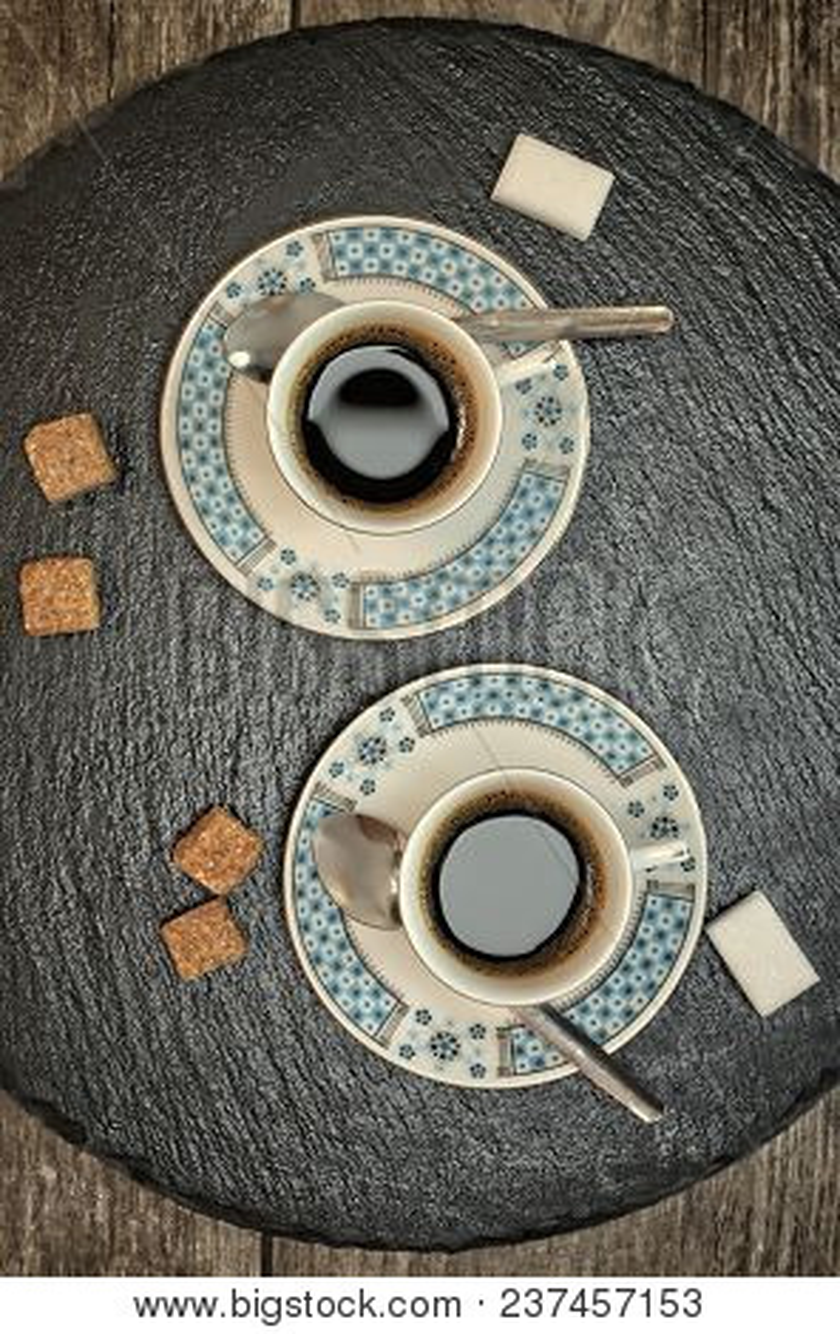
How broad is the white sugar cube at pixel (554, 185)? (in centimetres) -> 2.1
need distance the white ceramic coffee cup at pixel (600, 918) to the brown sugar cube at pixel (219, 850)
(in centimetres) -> 10.9
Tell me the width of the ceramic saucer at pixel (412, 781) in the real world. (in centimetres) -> 11.9
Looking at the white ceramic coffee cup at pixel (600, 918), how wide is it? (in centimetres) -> 6.4
